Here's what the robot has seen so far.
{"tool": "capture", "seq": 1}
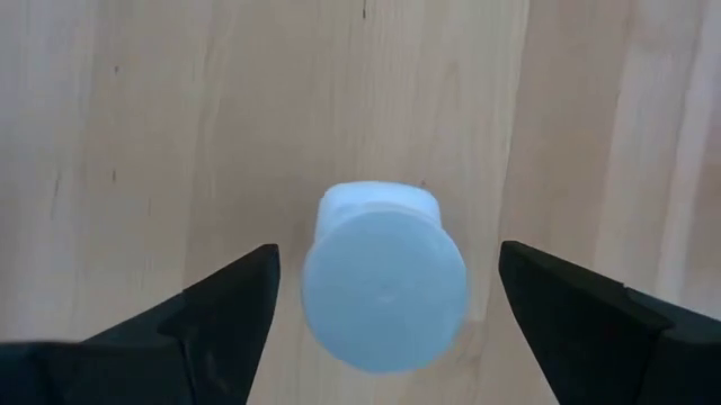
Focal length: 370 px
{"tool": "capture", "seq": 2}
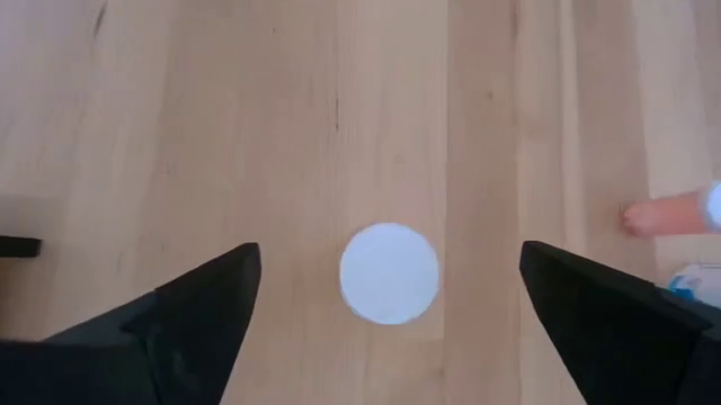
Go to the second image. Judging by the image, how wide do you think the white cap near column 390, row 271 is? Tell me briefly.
Something like 0.045 m.

